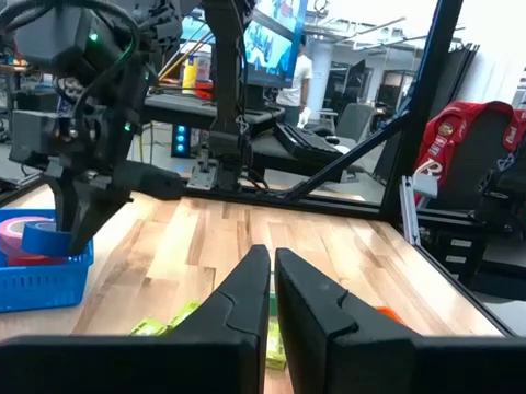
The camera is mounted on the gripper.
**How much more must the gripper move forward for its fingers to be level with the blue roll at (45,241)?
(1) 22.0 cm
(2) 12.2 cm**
1

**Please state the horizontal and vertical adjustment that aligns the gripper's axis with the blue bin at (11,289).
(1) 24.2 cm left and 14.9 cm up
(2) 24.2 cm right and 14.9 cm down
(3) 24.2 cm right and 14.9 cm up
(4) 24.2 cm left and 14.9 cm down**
4

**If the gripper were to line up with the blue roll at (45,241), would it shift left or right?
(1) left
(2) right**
1

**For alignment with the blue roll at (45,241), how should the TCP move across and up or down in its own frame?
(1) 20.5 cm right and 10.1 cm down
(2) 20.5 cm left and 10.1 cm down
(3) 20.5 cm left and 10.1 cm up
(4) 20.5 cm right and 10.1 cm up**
2

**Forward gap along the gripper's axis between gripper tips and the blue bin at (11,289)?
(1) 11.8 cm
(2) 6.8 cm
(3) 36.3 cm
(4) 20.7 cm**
4

